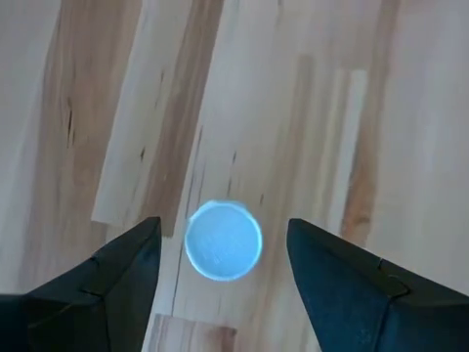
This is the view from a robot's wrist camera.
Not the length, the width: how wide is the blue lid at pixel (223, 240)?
approx. 2.7 cm
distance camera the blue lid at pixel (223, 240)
approx. 10.8 cm
